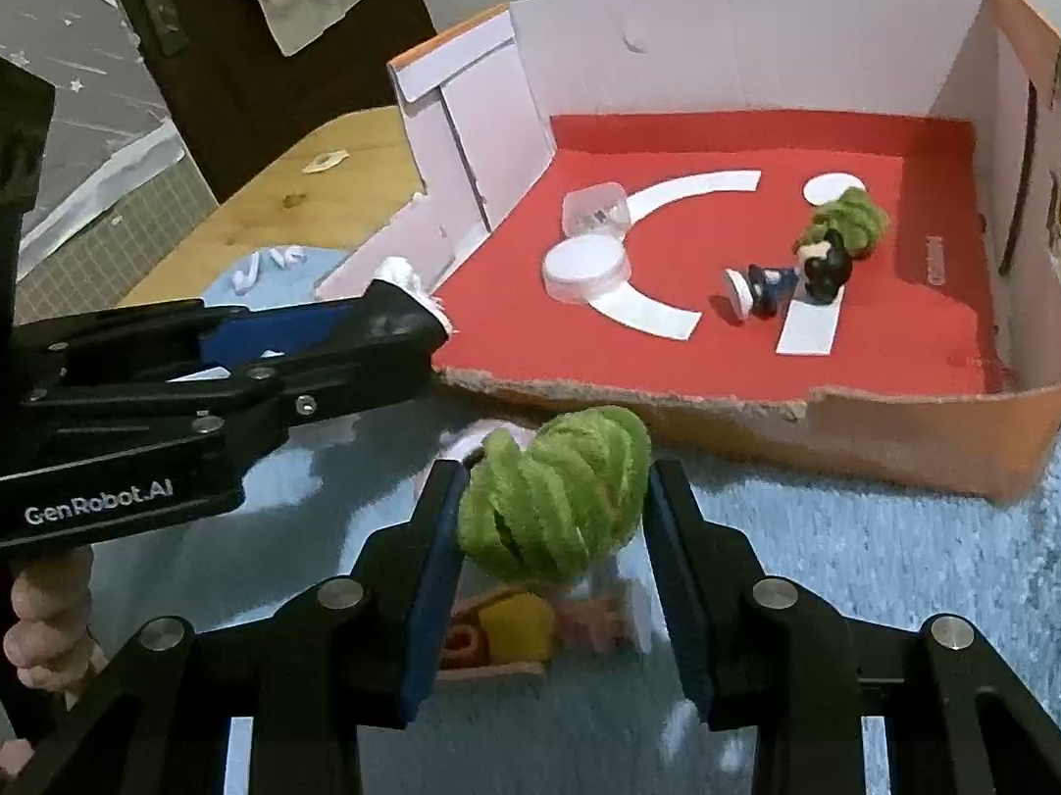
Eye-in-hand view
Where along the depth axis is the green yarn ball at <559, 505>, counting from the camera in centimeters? 10.0
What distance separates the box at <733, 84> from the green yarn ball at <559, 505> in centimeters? 28.2
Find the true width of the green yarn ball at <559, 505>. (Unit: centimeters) 3.3
